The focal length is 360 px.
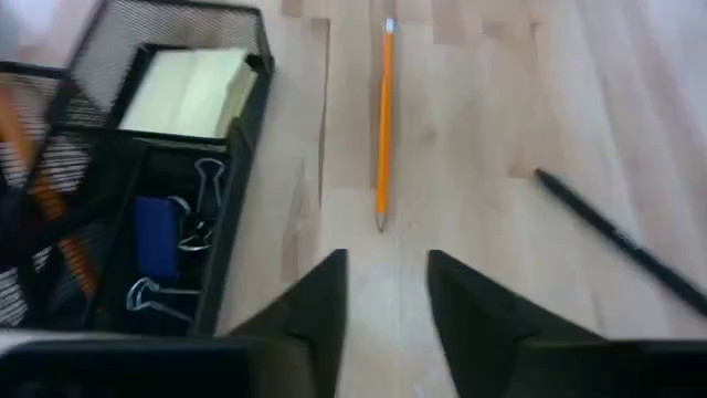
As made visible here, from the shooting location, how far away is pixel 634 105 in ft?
0.930

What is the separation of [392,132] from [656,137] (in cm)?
20.6

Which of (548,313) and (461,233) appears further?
(461,233)

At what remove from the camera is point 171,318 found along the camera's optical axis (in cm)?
19.3

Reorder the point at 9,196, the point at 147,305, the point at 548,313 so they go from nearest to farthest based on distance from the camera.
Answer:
the point at 548,313, the point at 9,196, the point at 147,305

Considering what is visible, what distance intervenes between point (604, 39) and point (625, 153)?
11.4 cm

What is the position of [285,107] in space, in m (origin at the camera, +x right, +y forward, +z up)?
(-0.052, 0.264, 0.071)

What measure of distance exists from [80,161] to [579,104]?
13.12 inches

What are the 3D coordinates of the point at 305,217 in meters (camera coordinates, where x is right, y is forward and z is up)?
(-0.033, 0.234, -0.009)

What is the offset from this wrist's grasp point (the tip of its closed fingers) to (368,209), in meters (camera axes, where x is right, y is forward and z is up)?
(-0.002, 0.129, 0.015)

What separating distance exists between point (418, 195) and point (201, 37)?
0.685 ft

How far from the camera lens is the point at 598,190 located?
25.3 cm

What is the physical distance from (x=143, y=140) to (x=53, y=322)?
0.100m

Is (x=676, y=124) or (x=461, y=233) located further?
(x=676, y=124)

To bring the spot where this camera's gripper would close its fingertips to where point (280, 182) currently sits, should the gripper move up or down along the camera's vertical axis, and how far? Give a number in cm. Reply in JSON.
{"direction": "up", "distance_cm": 3.3}

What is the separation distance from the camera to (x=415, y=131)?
263 mm

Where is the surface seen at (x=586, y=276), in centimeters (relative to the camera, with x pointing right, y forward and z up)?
(14.9, 23.0, -4.8)

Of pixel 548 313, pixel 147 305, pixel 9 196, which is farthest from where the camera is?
pixel 147 305

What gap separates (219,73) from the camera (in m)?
0.250

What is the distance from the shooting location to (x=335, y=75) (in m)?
0.278

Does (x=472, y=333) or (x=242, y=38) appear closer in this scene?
(x=472, y=333)

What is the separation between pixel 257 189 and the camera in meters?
0.239

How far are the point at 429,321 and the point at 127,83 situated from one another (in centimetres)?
26.5

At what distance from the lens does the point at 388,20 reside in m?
0.301

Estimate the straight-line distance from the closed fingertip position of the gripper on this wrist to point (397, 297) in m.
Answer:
0.116

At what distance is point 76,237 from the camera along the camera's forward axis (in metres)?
0.168

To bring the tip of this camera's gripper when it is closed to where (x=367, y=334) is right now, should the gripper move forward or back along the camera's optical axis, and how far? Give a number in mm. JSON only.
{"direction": "forward", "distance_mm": 100}
